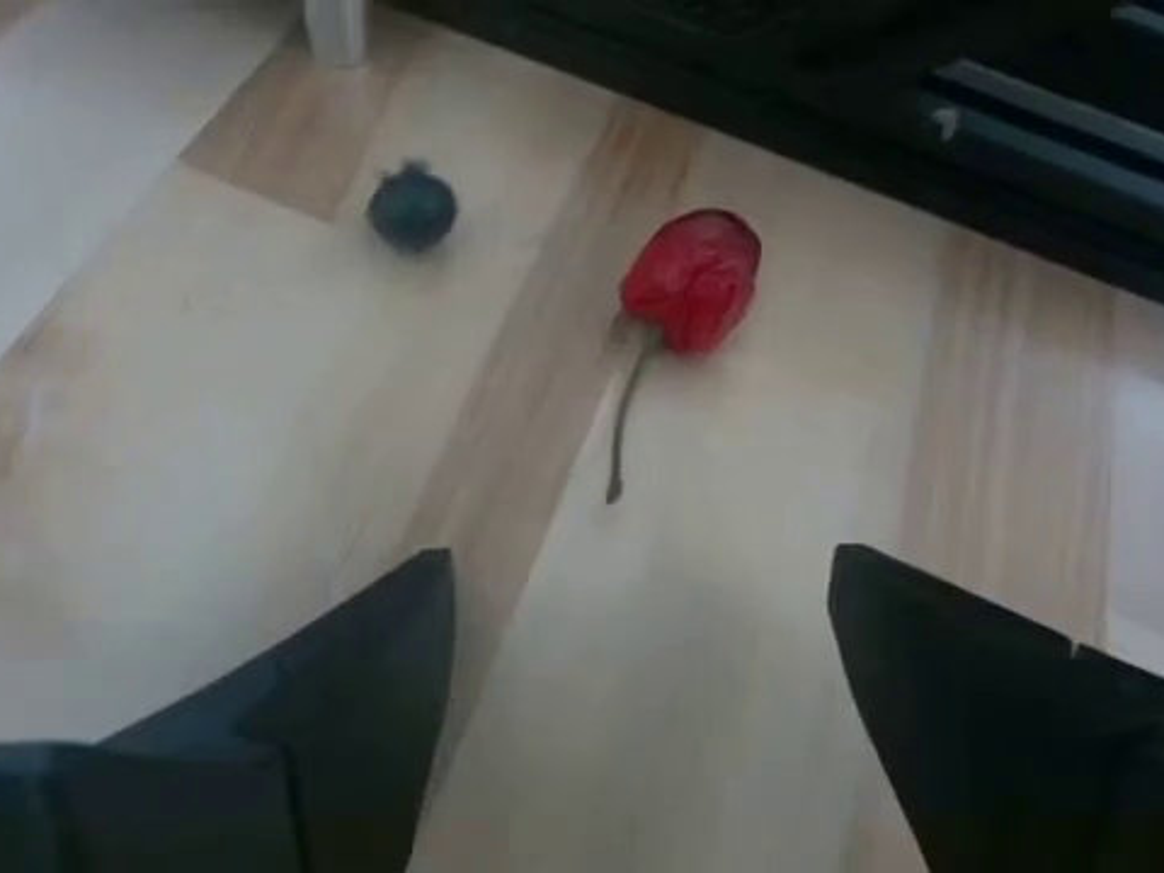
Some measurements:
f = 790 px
(1) Should a gripper that must stay clear of the stem at [634, 408] avoid moving left from the dark berry at [415, 209], as seen by the camera?
Solution: No.
(2) Scanning the photo from right to left, which object comes up first: the dark berry at [415, 209] or the stem at [634, 408]?
Solution: The stem.
